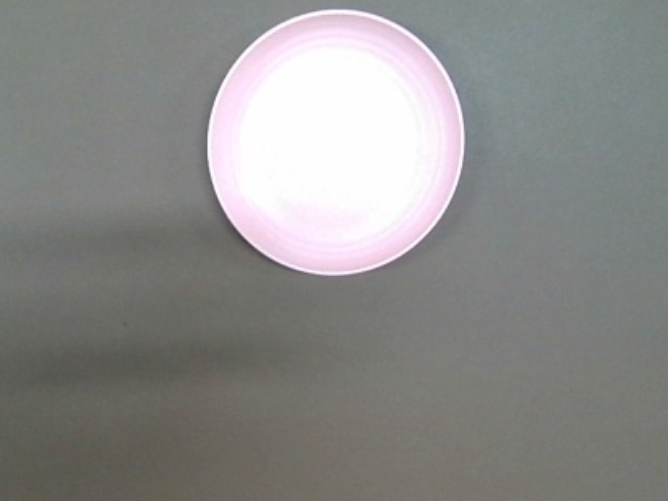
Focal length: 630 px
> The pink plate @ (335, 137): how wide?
19.8 centimetres.
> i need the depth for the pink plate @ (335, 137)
49.6 centimetres.
